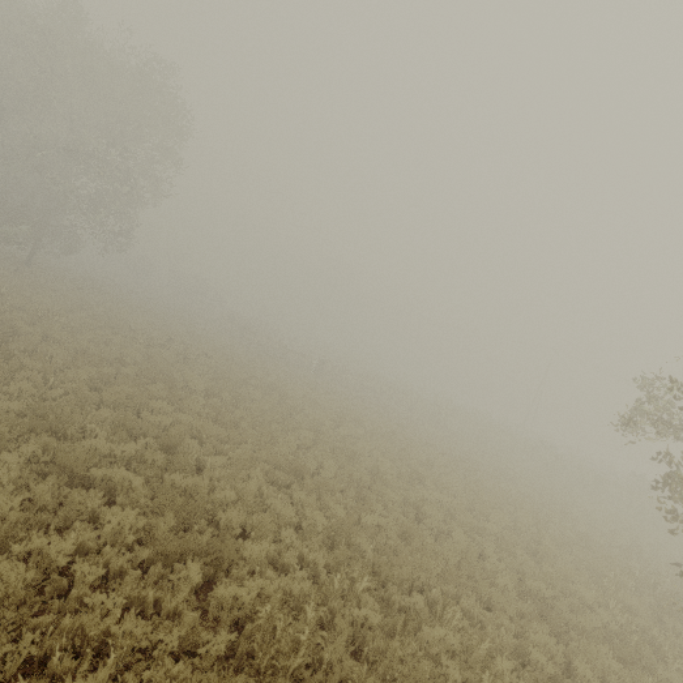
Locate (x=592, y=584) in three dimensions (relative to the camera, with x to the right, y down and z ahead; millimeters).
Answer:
(7602, 7377, 11751)

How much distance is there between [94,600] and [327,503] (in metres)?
6.03

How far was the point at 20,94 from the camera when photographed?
94.0 ft

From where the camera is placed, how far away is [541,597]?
33.3 ft

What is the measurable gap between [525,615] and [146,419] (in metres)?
10.9

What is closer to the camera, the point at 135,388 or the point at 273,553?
the point at 273,553

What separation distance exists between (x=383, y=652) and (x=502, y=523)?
9.17 m

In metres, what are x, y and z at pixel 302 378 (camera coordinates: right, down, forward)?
(-2.56, 2.60, 28.62)

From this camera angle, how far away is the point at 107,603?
5389 mm

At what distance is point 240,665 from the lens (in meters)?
5.40

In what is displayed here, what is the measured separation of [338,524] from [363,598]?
2.32 meters

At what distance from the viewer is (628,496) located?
2697 cm

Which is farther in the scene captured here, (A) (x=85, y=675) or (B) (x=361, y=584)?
(B) (x=361, y=584)

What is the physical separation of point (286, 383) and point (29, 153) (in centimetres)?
2211

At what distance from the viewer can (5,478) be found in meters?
6.97

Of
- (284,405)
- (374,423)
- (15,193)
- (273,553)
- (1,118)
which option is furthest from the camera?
(15,193)

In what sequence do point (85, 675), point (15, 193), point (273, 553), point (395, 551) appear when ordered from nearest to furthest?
1. point (85, 675)
2. point (273, 553)
3. point (395, 551)
4. point (15, 193)

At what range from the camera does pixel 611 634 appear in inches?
361

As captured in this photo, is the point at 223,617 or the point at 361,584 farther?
the point at 361,584

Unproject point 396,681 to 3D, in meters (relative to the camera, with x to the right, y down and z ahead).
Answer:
(0.80, 4.90, 5.72)

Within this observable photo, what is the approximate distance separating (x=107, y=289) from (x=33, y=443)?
32.5 meters

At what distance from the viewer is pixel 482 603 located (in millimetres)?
8344

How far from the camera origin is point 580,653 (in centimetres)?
806
